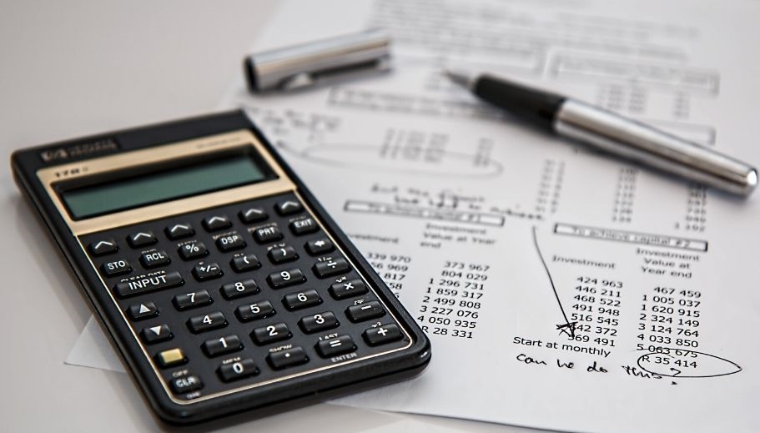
measured depth of the calculator display screen (cm): 47.4
the calculator button located at x=148, y=284 depth (cm): 42.9
depth to the calculator brand label (cm): 48.2
the calculator located at x=218, y=268 / the gold trim on calculator located at x=187, y=206 distance (cm): 3.4
